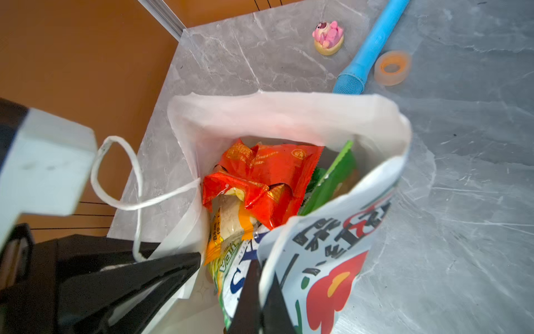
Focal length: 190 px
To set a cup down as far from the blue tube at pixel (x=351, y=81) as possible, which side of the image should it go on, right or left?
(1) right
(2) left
2

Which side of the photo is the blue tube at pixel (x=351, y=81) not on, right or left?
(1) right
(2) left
2

